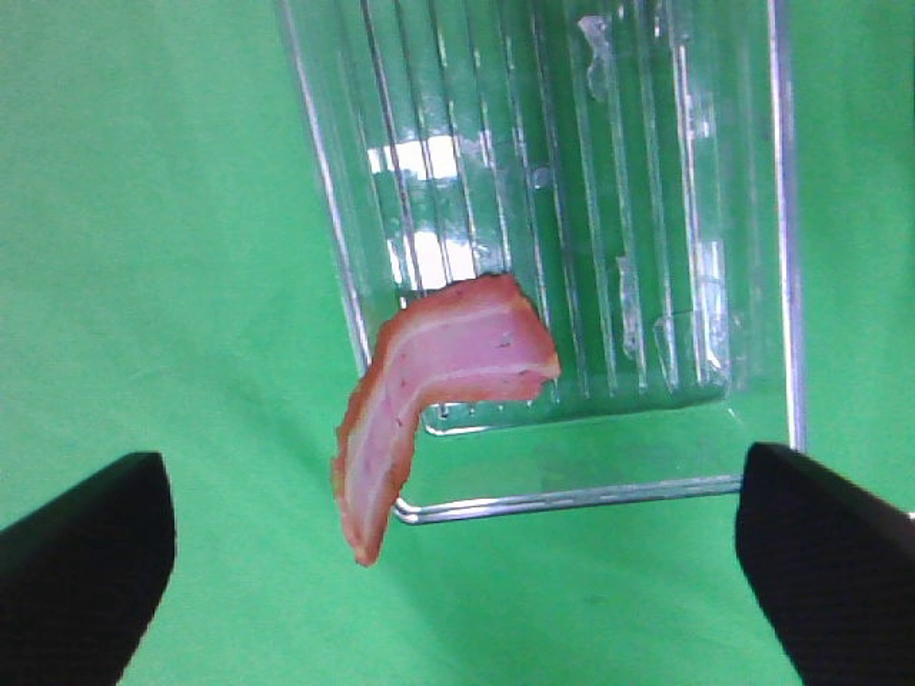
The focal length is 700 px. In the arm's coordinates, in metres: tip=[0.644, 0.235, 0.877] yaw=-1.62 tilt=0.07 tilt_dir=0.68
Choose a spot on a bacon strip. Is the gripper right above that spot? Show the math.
Bacon strip: at (472, 342)
Going straight down, the gripper lands at: (467, 280)
Offset right in the picture ≈ 0.002 m
Offset up in the picture ≈ -0.024 m
Picture right, in the arm's axes = (cos(yaw), sin(yaw)) = (cos(-1.62), sin(-1.62)) = (-0.049, -0.999)
Picture up, in the arm's axes = (-sin(yaw), cos(yaw)) = (0.999, -0.049)
Move = offset right · picture right + offset up · picture up = 0.002 · (-0.049, -0.999) + (-0.024) · (0.999, -0.049) = (-0.024, -0.001) m
Target = tip + move = (0.644, 0.235) + (-0.024, -0.001) = (0.620, 0.234) m
Length of the move = √((-0.024)² + (-0.001)²) = 0.024 m
Lined up (within 0.02 m)? 0.024 ≥ 0.02, so no
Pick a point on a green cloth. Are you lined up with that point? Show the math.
Green cloth: at (173, 325)
Going straight down, the gripper lands at: (467, 280)
Offset right in the picture ≈ -0.111 m
Offset up in the picture ≈ -0.022 m
Picture right, in the arm's axes = (cos(yaw), sin(yaw)) = (cos(-1.62), sin(-1.62)) = (-0.049, -0.999)
Picture up, in the arm's axes = (-sin(yaw), cos(yaw)) = (0.999, -0.049)
Move = offset right · picture right + offset up · picture up = -0.111 · (-0.049, -0.999) + (-0.022) · (0.999, -0.049) = (-0.017, 0.112) m
Target = tip + move = (0.644, 0.235) + (-0.017, 0.112) = (0.627, 0.347) m
Length of the move = √((-0.017)² + 0.112²) = 0.113 m
Lined up (within 0.02 m)? 0.113 ≥ 0.02, so no
